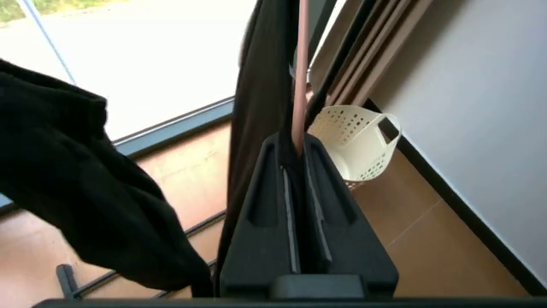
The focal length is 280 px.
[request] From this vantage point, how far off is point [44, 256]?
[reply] The depth of point [44, 256] is 1.08 metres.
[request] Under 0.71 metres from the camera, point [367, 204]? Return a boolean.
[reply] false
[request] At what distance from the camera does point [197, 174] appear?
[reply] The camera is separated from point [197, 174] by 1.28 metres.
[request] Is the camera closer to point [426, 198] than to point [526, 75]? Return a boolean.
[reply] false
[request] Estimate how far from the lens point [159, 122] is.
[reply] The camera's distance to point [159, 122] comes out to 1.46 metres.
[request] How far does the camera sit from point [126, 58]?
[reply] The estimated depth of point [126, 58] from the camera is 1.24 metres.
